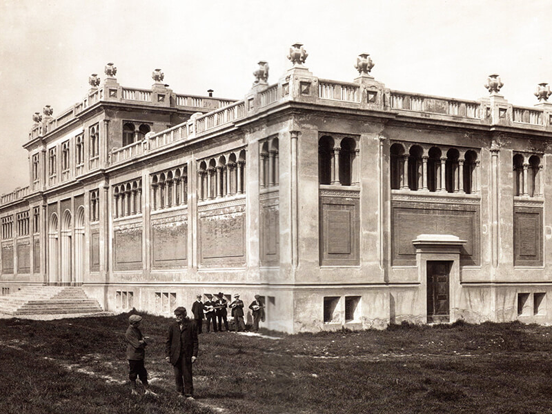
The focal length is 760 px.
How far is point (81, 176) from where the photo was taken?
49.2 meters

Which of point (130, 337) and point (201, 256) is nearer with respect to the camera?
point (130, 337)

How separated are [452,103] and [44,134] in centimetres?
3661

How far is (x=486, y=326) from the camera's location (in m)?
30.8

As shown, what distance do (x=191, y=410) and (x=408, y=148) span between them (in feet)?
64.3

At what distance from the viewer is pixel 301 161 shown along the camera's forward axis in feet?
93.1

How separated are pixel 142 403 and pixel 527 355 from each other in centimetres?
1299

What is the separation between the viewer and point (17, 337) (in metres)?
28.6

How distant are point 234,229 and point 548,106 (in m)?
15.6

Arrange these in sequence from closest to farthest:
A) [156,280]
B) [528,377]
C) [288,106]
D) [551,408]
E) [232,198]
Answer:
[551,408]
[528,377]
[288,106]
[232,198]
[156,280]

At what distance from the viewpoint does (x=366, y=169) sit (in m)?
29.9

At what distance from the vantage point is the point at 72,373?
19.0 meters

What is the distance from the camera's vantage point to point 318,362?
20.4m

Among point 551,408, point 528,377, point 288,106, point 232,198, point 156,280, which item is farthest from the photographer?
point 156,280

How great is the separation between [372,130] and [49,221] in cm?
3516

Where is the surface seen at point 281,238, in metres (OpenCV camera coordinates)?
(0.22, 1.19, 28.60)

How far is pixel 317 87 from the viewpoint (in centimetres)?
2878

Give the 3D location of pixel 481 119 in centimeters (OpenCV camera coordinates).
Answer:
(901, -382, 3314)

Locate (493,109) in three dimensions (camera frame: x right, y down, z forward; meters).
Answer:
(9.56, -4.29, 33.27)

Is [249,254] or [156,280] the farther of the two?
[156,280]

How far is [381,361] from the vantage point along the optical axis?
2071 centimetres

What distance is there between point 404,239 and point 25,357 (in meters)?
15.8
